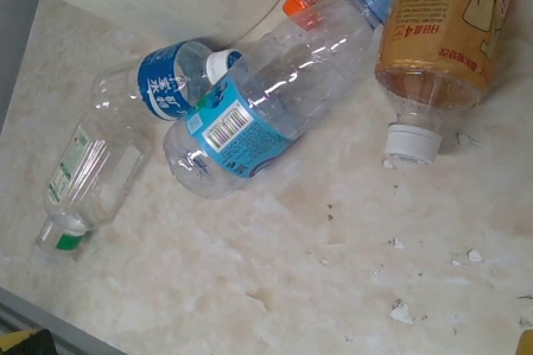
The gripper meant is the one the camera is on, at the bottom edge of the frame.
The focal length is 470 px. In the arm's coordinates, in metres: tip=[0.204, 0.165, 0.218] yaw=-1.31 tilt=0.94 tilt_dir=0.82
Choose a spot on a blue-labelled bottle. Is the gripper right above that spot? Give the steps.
Blue-labelled bottle: pixel (241, 119)
Going straight down, the gripper lands at: (504, 331)
Error right in the image: about -0.136 m
Error up in the image: about 0.139 m
Image right, in the arm's axes = (cos(yaw), sin(yaw)) = (cos(-1.31), sin(-1.31)) = (0.258, -0.966)
Image up, in the arm's axes = (-sin(yaw), cos(yaw)) = (0.966, 0.258)
Move = error right * image right + error up * image up = -0.136 * (0.258, -0.966) + 0.139 * (0.966, 0.258) = (0.099, 0.167) m
Target = tip + move = (0.204, 0.165) + (0.099, 0.167) = (0.303, 0.332) m
Distance to move = sqrt(0.099^2 + 0.167^2) = 0.194 m
Lined up (within 0.02 m)? 0.194 >= 0.02, so no
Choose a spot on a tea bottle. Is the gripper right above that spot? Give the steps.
Tea bottle: pixel (437, 18)
Going straight down, the gripper lands at: (504, 331)
Error right in the image: about 0.001 m
Error up in the image: about 0.162 m
Image right, in the arm's axes = (cos(yaw), sin(yaw)) = (cos(-1.31), sin(-1.31)) = (0.258, -0.966)
Image up, in the arm's axes = (-sin(yaw), cos(yaw)) = (0.966, 0.258)
Move = error right * image right + error up * image up = 0.001 * (0.258, -0.966) + 0.162 * (0.966, 0.258) = (0.157, 0.041) m
Target = tip + move = (0.204, 0.165) + (0.157, 0.041) = (0.361, 0.206) m
Distance to move = sqrt(0.157^2 + 0.041^2) = 0.162 m
Lined up (within 0.02 m)? 0.162 >= 0.02, so no
